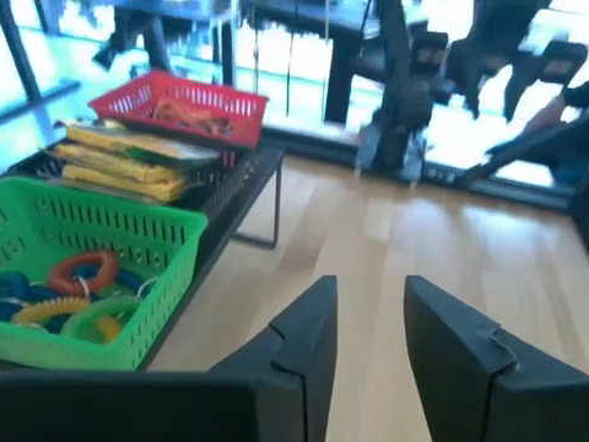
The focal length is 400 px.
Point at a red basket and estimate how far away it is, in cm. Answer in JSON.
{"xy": [237, 106], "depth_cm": 45.1}
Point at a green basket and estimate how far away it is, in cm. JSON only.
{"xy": [27, 222], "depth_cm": 28.8}
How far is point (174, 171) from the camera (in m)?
0.312
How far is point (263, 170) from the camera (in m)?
0.434
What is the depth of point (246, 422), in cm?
3.6
